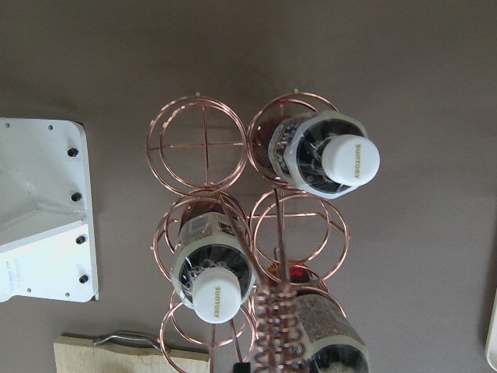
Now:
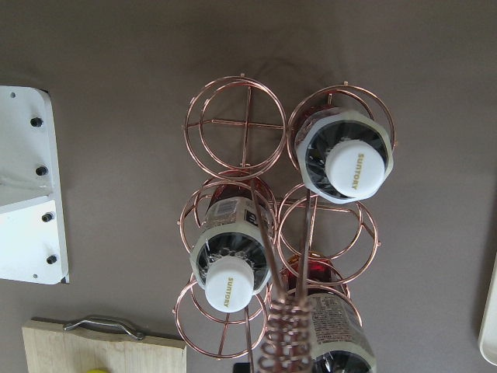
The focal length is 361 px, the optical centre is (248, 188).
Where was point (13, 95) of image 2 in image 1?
[51, 127]
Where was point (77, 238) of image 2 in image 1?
[107, 258]
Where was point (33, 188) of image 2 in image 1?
[68, 213]
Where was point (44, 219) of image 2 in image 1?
[78, 242]
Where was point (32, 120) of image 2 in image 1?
[69, 151]
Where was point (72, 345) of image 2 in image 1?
[101, 359]
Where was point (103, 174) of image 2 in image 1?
[133, 199]
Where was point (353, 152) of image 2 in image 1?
moved
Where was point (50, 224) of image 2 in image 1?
[83, 246]
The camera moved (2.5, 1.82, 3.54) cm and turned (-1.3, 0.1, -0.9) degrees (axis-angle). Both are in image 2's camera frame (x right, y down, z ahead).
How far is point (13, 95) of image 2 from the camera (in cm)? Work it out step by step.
Match in image 1: (51, 127)
Lens distortion: small
Corrected for the turn = (51, 127) rotated by (1.3, -0.1, 0.9) degrees = (50, 115)
Parallax in x = 50 − 13 = 37 px
Pixels from centre = 50 − 248 = -198 px
Depth = (focal length × move right − pixels from centre × move ahead) ÷ parallax = (361 × 2.5 − (-198) × 3.54) ÷ 37 = (902.5 − (-700.92)) ÷ 37 = 1603.42 ÷ 37 = 43.3 cm
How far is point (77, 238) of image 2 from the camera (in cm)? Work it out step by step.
Match in image 1: (107, 258)
Lens distortion: small
Corrected for the turn = (107, 258) rotated by (1.3, -0.1, 0.9) degrees = (106, 247)
Parallax in x = 106 − 77 = 29 px
Pixels from centre = 106 − 248 = -142 px
Depth = (focal length × move right − pixels from centre × move ahead) ÷ parallax = (361 × 2.5 − (-142) × 3.54) ÷ 29 = (902.5 − (-502.68)) ÷ 29 = 1405.18 ÷ 29 = 48.5 cm
